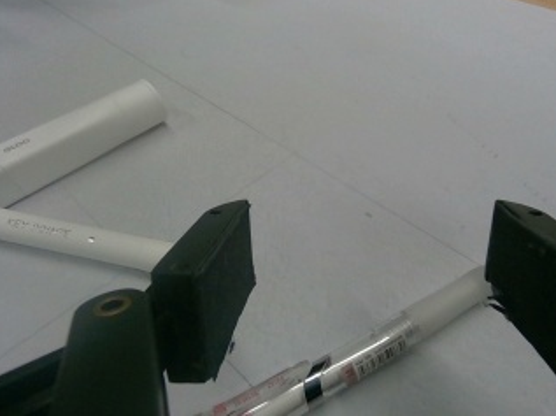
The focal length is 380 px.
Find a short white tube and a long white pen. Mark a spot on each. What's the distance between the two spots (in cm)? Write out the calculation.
Short white tube: at (67, 153), depth ≈ 17.9 cm
Long white pen: at (62, 236), depth ≈ 14.8 cm
Gap across the image ≈ 4.2 cm
Depth gap = 17.9 − 14.8 = 3.1 cm
Total distance = √(gap across the image² + depth gap²) = √(4.2² + 3.1²) = 5.2 cm
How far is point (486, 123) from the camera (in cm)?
22.5
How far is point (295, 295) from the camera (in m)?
0.15
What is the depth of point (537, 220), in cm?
8.6
